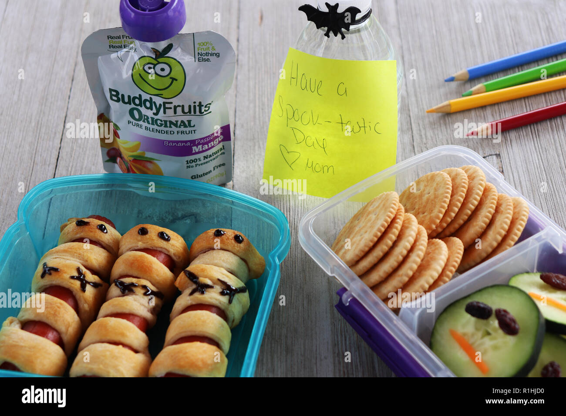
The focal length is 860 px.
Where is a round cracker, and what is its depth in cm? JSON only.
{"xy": [490, 234], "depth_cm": 42.9}
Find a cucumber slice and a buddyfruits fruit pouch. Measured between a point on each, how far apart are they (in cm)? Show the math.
Cucumber slice: pixel (490, 334), depth ≈ 38.9 cm
Buddyfruits fruit pouch: pixel (162, 103), depth ≈ 46.3 cm
Offset in the image plane ≈ 19.4 cm
Depth offset = 46.3 - 38.9 = 7.4 cm
Straight-line distance = √(offset in the image plane² + depth offset²) = √(19.4² + 7.4²) = 20.8 cm
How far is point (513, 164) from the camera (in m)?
0.527
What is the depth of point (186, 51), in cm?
45.5
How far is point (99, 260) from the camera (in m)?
0.441
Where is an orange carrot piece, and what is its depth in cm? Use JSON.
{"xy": [469, 351], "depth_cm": 38.9}
